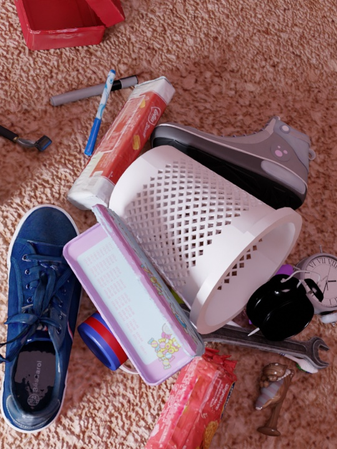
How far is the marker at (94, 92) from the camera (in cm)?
88.1
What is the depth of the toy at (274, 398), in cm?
80.8
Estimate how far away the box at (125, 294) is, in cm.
67.6
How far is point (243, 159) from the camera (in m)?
0.849
